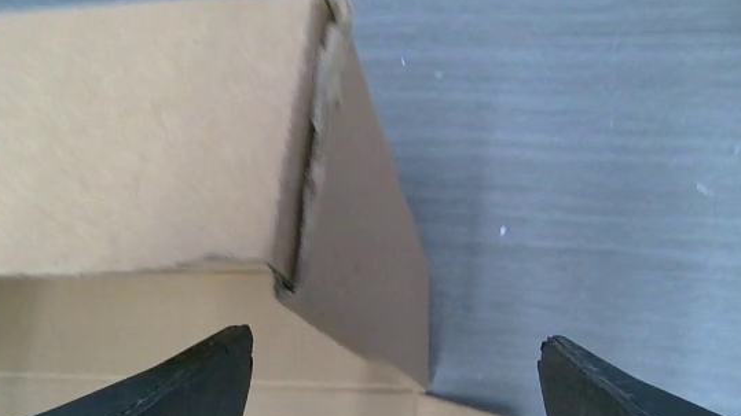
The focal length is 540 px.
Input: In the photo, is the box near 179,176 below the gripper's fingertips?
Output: no
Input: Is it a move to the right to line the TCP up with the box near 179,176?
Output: no
